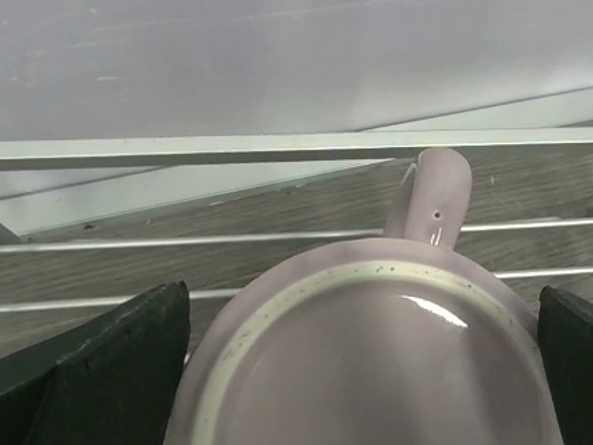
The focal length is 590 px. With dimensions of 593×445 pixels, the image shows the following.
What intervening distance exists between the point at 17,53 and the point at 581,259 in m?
0.270

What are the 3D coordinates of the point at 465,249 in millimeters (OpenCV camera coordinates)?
(87, 14, 292)

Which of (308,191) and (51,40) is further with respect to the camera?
(308,191)

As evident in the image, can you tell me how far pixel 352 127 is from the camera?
1.073 feet

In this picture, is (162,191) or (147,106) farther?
(162,191)

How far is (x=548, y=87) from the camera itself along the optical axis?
337 millimetres

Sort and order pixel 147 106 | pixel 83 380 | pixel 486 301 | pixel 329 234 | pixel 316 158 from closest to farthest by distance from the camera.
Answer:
pixel 83 380 < pixel 486 301 < pixel 316 158 < pixel 147 106 < pixel 329 234

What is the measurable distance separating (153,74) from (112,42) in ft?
0.078

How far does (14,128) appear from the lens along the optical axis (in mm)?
265

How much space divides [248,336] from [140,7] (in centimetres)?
14.3

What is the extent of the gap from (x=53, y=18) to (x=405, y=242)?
15.4 centimetres

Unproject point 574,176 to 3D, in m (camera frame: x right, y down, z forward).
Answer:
(0.155, -0.026, 0.311)

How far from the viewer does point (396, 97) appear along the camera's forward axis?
0.310 m

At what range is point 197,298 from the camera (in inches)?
11.14

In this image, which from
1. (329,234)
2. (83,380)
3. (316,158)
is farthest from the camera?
(329,234)

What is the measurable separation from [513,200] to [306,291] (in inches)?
8.24

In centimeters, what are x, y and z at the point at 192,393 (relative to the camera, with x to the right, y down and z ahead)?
(-2.1, 3.6, 12.7)

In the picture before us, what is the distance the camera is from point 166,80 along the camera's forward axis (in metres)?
0.259

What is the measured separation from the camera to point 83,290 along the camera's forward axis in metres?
0.283

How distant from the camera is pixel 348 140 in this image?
0.207 m

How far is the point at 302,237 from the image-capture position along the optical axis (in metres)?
0.294

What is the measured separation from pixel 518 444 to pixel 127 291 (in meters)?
0.203

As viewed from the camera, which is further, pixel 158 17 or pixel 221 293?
pixel 221 293
